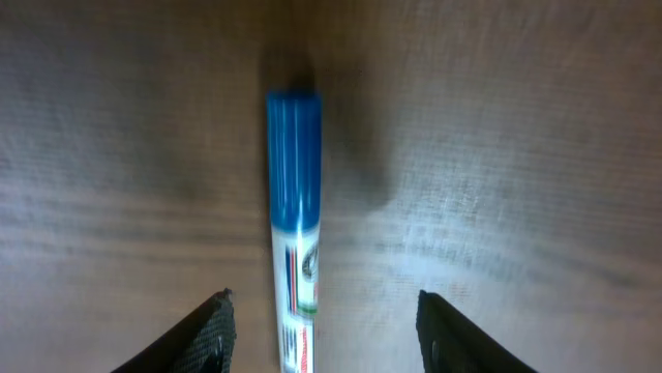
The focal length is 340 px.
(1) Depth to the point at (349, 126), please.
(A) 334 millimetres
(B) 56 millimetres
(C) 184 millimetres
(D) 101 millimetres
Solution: (D) 101 millimetres
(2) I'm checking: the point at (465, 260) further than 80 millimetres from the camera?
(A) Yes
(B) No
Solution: (A) Yes
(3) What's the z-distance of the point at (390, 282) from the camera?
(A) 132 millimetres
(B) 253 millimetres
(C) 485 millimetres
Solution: (A) 132 millimetres
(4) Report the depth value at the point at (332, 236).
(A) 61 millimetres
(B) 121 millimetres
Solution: (B) 121 millimetres
